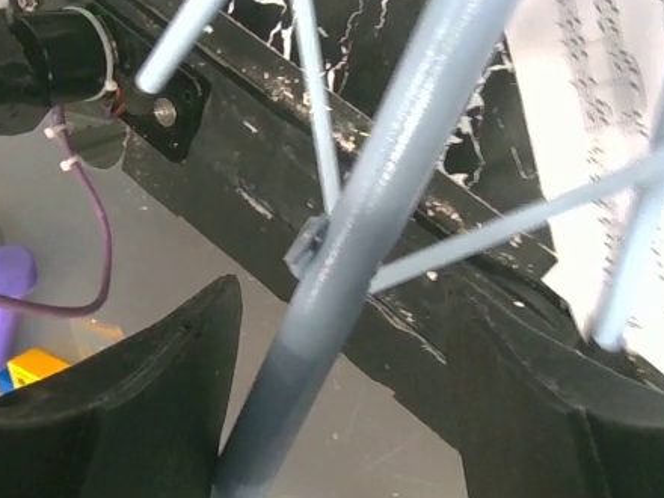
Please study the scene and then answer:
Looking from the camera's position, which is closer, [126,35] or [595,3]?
[595,3]

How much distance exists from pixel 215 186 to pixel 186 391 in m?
0.329

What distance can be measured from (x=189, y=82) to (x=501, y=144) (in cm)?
21.0

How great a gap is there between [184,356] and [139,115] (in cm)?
36.2

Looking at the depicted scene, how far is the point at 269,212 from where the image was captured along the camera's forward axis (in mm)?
398

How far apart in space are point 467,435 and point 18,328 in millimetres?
650

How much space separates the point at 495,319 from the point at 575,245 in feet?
0.670

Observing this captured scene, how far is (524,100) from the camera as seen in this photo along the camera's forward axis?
0.918 feet

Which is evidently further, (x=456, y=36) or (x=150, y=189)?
(x=150, y=189)

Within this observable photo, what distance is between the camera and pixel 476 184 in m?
0.312

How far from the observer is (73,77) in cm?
38.2

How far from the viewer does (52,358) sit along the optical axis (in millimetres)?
638

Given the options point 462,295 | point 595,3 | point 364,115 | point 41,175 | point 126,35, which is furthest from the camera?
point 41,175

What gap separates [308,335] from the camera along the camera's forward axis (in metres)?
0.107

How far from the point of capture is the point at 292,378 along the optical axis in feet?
0.363

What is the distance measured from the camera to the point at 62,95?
38.2 cm

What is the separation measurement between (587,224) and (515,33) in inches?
3.89

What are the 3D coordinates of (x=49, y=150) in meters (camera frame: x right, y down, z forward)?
(-0.243, -0.085, 0.507)

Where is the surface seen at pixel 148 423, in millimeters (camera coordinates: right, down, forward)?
(-25, 24, 83)

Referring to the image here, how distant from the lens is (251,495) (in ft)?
0.402

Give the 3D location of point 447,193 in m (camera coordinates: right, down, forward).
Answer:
(0.064, -0.031, 0.325)

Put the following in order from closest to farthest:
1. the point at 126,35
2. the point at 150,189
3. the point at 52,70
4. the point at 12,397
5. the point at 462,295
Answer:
the point at 12,397 < the point at 462,295 < the point at 52,70 < the point at 126,35 < the point at 150,189

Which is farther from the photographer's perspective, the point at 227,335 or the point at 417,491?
the point at 417,491
